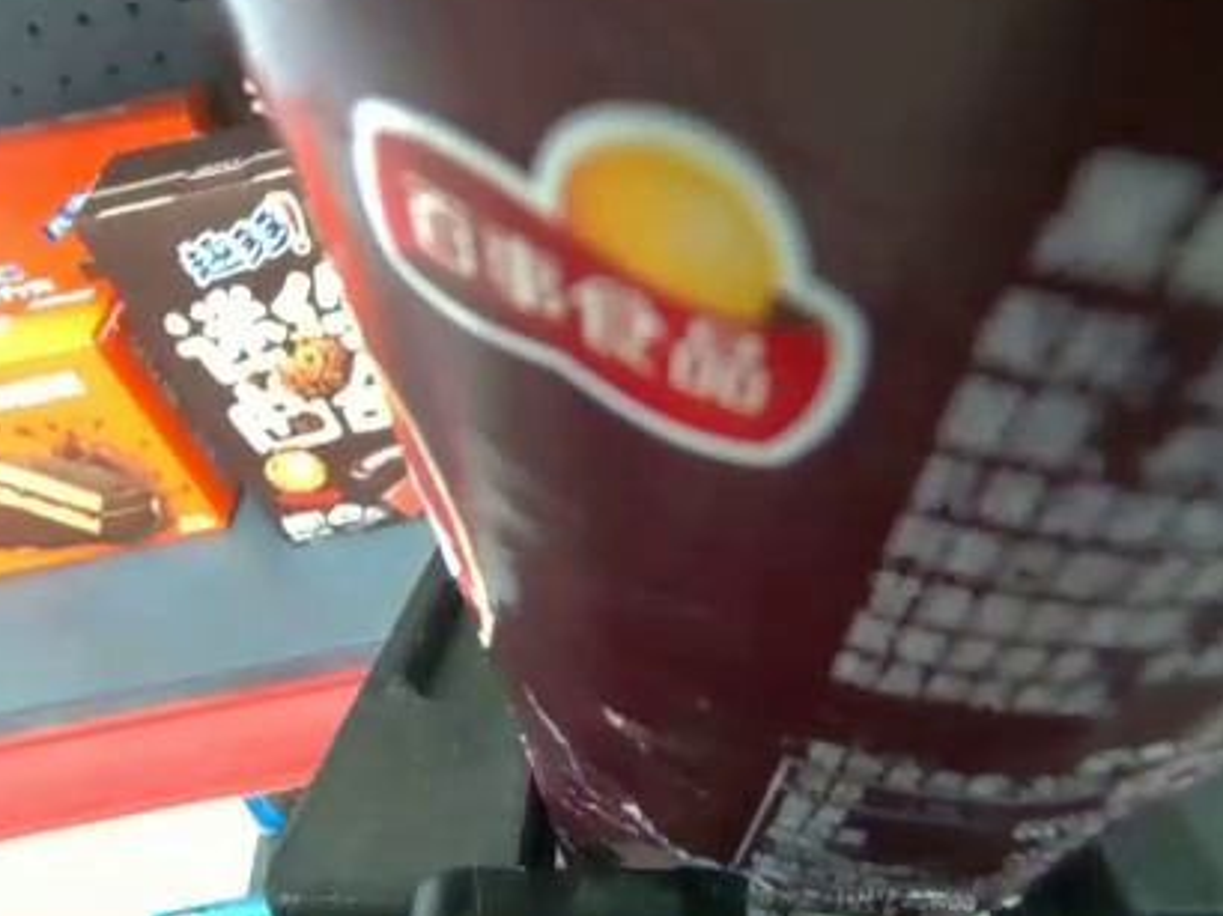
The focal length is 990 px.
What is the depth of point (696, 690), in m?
0.05
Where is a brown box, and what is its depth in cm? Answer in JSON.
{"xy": [195, 222], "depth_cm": 28.6}
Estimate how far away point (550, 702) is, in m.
0.06
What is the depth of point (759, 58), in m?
0.03
